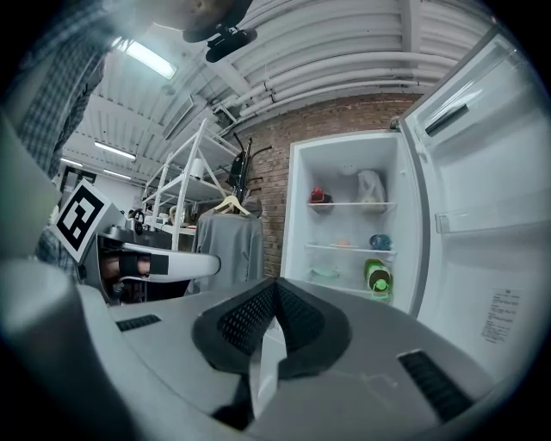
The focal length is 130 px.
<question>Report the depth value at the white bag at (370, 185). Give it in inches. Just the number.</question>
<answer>22.1</answer>
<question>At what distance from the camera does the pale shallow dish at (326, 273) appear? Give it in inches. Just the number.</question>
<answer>26.0</answer>
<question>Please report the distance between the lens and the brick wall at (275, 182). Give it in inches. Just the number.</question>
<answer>49.9</answer>
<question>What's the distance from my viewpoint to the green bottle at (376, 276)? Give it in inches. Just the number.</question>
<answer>15.8</answer>
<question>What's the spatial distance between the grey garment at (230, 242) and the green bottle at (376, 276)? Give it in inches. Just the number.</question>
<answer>28.5</answer>
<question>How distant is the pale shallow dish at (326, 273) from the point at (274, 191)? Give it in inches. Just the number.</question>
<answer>34.5</answer>
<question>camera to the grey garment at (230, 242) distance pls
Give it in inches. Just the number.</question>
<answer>28.0</answer>
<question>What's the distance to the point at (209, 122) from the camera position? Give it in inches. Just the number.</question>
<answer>63.3</answer>
